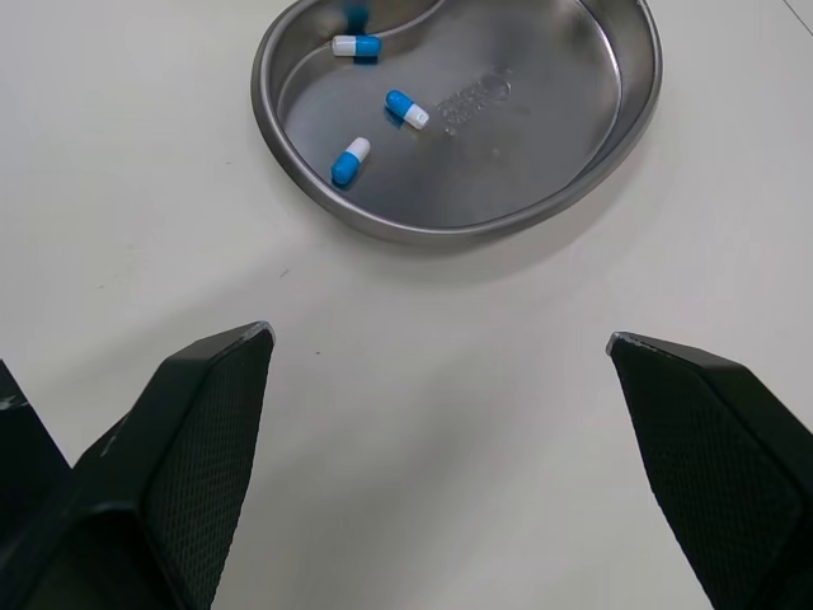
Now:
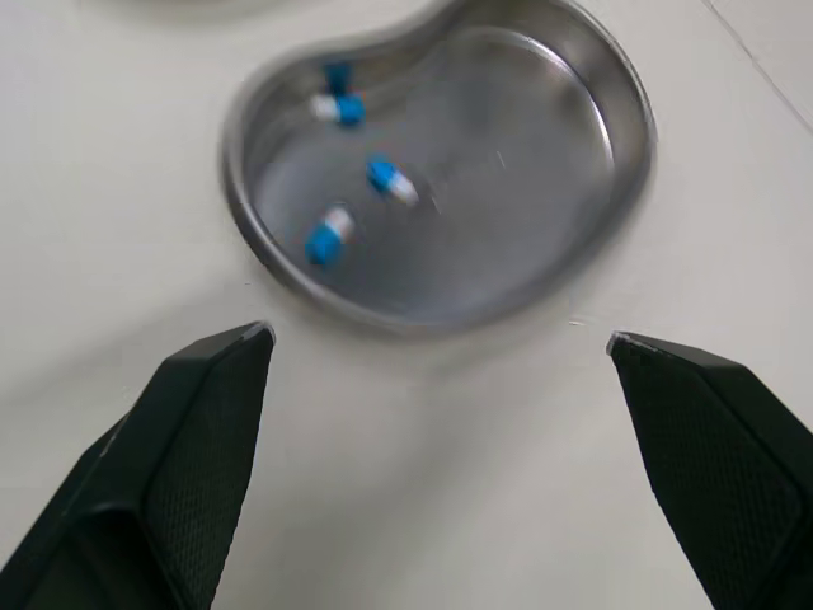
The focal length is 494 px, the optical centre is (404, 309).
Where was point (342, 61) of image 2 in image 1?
[360, 3]
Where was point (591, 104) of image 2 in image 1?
[600, 34]
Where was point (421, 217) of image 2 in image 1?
[436, 145]
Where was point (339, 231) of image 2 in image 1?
[359, 154]
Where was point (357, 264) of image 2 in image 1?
[377, 186]
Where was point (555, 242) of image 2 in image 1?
[563, 163]
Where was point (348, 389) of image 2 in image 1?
[370, 293]
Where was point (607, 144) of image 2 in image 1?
[616, 72]
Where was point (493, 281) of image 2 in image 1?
[502, 199]
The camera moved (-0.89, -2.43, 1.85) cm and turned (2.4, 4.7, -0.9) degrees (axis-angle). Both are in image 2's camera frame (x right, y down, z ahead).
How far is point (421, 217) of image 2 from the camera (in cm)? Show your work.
Same point in image 1: (436, 145)
Lens distortion: small
With the camera's turn undone = (436, 145) rotated by (-2.4, -4.7, 0.9) degrees = (398, 168)
Parallax in y = 168 - 217 = -49 px
Pixels from centre = 168 - 309 = -141 px
Depth = (focal length · move down - pixels from centre · move ahead) / parallax = (494 · (-2.43) - (-141) · 1.85) / (-49) = (-1200.42 - (-260.85)) / (-49) = -939.57 / (-49) = 19.2 cm
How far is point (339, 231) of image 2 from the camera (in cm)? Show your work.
Same point in image 1: (359, 154)
Lens distortion: small
With the camera's turn undone = (359, 154) rotated by (-2.4, -4.7, 0.9) degrees = (321, 174)
Parallax in y = 174 - 231 = -57 px
Pixels from centre = 174 - 309 = -135 px
Depth = (focal length · move down - pixels from centre · move ahead) / parallax = (494 · (-2.43) - (-135) · 1.85) / (-57) = (-1200.42 - (-249.75)) / (-57) = -950.67 / (-57) = 16.7 cm
